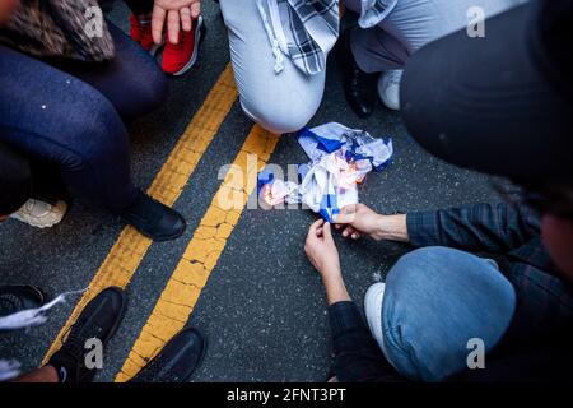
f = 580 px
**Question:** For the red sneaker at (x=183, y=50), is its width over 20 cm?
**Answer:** No

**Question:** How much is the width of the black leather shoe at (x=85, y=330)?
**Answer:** 10 cm

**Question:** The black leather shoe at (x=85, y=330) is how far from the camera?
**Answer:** 150 cm

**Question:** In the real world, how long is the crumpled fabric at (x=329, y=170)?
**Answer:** 40 cm

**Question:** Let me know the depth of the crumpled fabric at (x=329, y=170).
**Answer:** 165 cm

